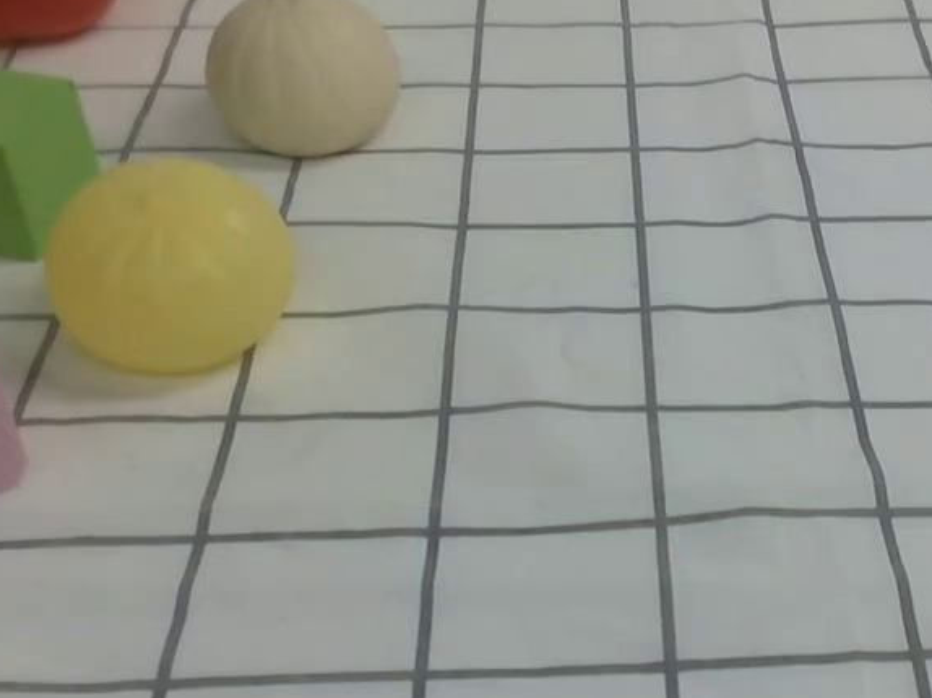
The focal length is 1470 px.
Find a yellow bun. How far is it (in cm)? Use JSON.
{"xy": [166, 242], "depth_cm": 32.6}
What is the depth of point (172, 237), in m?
0.326
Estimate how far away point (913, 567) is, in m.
0.302
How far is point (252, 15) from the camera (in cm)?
40.0
